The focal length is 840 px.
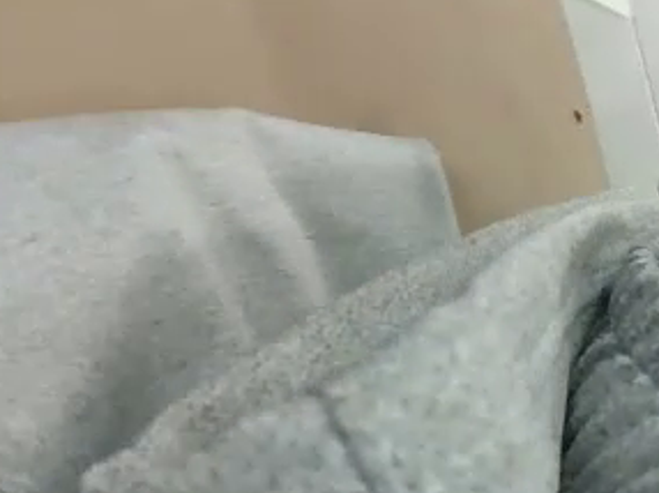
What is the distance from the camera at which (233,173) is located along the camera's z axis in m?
0.219

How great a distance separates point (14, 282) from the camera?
0.150 meters

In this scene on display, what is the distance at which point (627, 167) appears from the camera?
1.572 meters

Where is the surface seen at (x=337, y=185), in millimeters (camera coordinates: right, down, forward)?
(2, -19, 259)

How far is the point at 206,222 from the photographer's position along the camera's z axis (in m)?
0.201

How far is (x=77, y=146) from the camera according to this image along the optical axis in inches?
6.97

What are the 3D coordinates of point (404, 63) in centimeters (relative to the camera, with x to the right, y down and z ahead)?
(3.1, -8.0, 35.6)

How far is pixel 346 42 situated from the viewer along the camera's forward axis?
1.029 ft

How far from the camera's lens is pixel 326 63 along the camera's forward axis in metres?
0.296

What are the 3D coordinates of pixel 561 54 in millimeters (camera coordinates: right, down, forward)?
(178, -154, 628)

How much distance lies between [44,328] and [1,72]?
5.9cm

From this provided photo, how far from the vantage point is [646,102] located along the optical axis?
1522mm

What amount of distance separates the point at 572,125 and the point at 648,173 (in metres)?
1.051

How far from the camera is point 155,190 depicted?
191 mm
